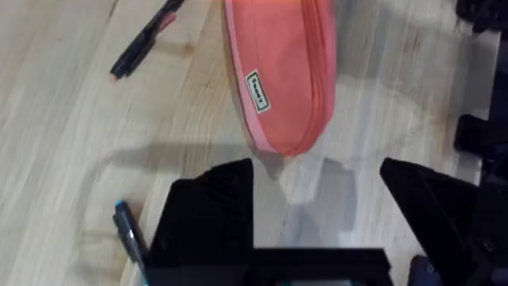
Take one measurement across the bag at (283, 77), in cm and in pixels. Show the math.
Real size ≈ 9.2 cm
Edges: (237, 77), (336, 77)
Apparent size = 336 − 237 = 99 px
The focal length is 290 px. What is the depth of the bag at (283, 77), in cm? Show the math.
Distance from the camera = focal length × real size / apparent size = 290 × 9.2 / 99 = 26.9 cm
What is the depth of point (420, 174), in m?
0.153
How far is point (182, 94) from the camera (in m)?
0.296
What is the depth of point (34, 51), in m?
0.279
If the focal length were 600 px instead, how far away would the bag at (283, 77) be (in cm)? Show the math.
Distance from the camera = focal length × real size / apparent size = 600 × 9.2 / 99 = 55.8 cm
